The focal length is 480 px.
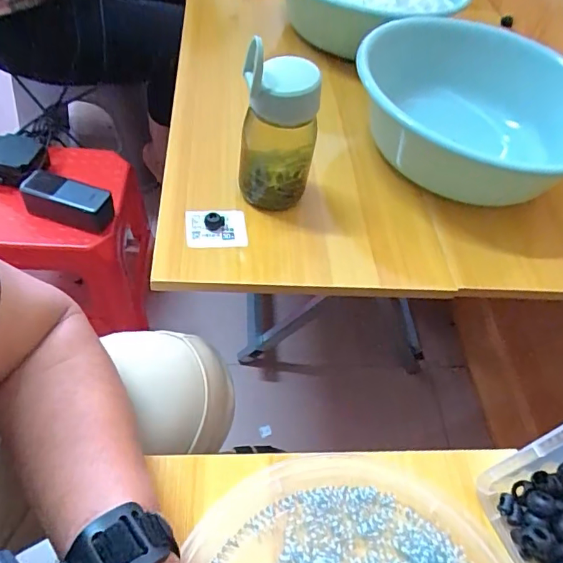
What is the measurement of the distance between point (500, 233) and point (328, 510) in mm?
446

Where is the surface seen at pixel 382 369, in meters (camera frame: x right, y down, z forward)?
(0.210, 0.184, 1.001)

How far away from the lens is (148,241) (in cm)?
102.4

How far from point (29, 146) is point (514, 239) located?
720 mm

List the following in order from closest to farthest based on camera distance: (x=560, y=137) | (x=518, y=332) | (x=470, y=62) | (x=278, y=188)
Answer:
(x=278, y=188), (x=560, y=137), (x=470, y=62), (x=518, y=332)

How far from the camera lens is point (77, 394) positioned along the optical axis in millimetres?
294

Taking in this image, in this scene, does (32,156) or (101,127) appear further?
(101,127)

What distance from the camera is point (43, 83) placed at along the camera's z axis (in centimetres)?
84.4

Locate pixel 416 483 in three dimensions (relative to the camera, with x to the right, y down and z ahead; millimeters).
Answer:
(97, 145, 344)

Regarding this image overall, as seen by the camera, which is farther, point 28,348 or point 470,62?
point 470,62

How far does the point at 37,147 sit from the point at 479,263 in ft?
2.176

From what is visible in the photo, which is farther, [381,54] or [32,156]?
[32,156]

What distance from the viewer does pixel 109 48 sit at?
0.800m

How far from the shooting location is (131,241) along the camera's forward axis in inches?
40.82

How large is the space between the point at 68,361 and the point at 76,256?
481 mm

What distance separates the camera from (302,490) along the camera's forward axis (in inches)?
13.24

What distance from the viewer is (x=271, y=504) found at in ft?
1.075

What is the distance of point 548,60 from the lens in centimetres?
56.7

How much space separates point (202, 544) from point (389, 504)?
0.131 meters

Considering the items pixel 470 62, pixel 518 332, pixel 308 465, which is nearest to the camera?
pixel 308 465

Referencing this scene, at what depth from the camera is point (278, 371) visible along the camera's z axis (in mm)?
953

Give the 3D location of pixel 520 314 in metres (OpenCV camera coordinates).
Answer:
(0.449, 0.063, 0.904)

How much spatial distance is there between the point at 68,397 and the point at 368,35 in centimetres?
53.6
